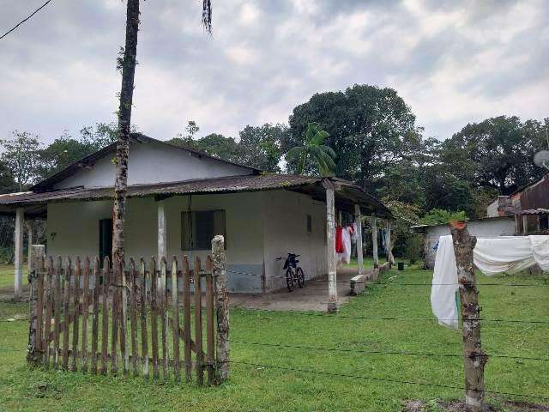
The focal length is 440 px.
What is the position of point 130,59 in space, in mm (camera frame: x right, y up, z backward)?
(-2749, 2798, -8352)

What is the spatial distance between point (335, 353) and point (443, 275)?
1958mm

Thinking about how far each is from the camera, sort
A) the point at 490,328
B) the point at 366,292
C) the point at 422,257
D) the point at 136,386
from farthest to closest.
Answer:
1. the point at 422,257
2. the point at 366,292
3. the point at 490,328
4. the point at 136,386

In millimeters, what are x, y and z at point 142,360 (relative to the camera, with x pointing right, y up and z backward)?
(-1410, -1649, -4676)

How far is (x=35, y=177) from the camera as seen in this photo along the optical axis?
118ft

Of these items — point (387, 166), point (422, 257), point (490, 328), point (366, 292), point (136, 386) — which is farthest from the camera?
point (387, 166)

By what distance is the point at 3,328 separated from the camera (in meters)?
8.31

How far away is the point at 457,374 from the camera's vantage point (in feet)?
15.4

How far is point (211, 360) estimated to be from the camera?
441 cm

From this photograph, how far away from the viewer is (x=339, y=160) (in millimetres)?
32469

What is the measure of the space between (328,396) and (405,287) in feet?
30.8

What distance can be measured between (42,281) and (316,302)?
20.7 feet

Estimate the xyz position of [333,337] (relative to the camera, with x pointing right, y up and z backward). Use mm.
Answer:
(902, -2020, -6699)

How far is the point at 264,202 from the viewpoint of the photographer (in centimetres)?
1175

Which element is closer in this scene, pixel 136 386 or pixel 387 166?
pixel 136 386

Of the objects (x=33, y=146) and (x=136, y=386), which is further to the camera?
(x=33, y=146)

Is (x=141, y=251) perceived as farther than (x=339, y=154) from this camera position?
No

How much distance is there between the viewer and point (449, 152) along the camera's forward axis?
3198 centimetres

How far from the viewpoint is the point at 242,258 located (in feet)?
38.9

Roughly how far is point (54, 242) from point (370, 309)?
34.4 ft

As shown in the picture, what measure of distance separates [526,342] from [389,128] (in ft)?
88.1

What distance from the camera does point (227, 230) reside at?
12.0 m

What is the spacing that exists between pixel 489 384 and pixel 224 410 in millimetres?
2620
